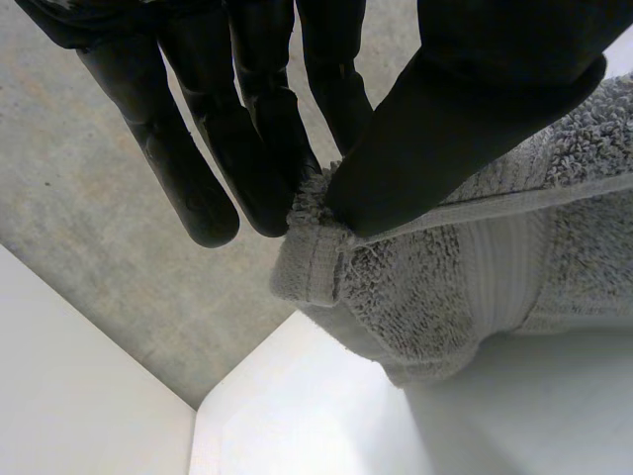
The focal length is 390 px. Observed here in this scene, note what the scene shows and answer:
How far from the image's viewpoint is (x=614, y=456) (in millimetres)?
233

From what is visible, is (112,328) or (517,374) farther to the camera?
(112,328)

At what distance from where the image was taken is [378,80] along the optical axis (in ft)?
2.478

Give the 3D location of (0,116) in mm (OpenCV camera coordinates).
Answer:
(-513, -202, 624)

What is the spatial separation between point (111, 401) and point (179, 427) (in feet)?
0.445

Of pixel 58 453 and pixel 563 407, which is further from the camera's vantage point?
pixel 58 453

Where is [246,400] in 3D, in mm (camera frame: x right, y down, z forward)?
(-113, 256, 620)

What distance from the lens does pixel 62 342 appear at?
590 millimetres

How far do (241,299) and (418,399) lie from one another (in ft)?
1.513

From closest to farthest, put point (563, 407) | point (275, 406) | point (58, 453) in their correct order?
1. point (563, 407)
2. point (58, 453)
3. point (275, 406)

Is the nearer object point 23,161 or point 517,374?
point 517,374

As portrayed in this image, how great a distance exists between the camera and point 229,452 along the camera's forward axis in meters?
0.536

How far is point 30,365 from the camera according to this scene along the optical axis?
19.97 inches

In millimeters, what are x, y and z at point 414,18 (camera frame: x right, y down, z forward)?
(191, -435, 753)

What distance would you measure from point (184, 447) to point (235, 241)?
0.357m

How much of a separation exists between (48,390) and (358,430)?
0.403m

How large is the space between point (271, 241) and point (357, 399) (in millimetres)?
392

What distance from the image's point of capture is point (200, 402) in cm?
75.8

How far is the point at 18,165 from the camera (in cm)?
64.3

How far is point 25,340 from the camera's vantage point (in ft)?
1.753

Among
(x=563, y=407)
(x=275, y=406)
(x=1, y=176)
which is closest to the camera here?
(x=563, y=407)

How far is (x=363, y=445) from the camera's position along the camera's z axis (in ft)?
1.215
